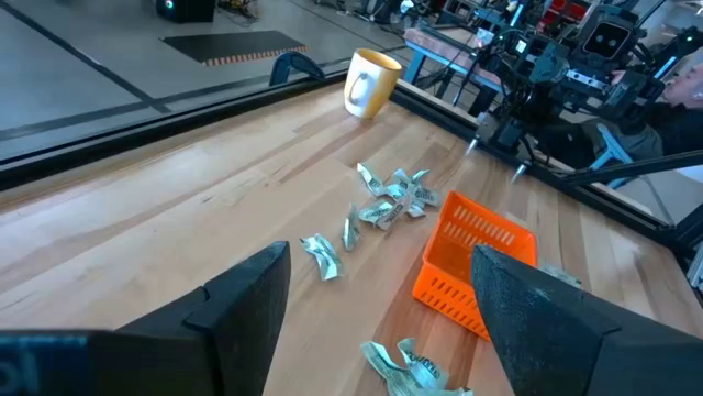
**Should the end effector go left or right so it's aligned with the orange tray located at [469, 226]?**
Right.

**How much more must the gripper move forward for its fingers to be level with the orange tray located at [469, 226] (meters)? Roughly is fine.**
0.31 meters.

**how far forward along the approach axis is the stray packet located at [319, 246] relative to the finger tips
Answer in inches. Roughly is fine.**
9 inches.

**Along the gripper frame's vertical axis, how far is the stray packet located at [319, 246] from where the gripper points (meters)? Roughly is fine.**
Down by 0.11 meters.

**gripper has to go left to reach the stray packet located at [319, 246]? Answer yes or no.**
Yes.

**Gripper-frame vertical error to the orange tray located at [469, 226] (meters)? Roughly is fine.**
Down by 0.12 meters.

